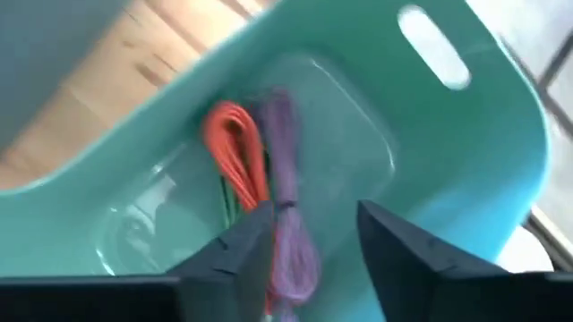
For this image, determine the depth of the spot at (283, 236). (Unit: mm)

Measured from the camera, the spot at (283, 236) is 210 millimetres away.

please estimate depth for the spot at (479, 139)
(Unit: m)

From where the picture was taken, the spot at (479, 139) is about 0.196 metres away.

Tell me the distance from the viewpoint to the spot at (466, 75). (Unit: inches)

From where the picture was taken, the spot at (466, 75) is about 7.3 inches away.

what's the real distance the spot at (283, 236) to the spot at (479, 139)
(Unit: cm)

The spot at (283, 236) and the spot at (479, 139) are 15.1 centimetres apart.

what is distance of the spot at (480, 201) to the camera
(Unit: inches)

From the lens, the spot at (480, 201) is about 7.2 inches away.

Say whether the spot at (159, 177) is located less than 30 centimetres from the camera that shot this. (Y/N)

Y

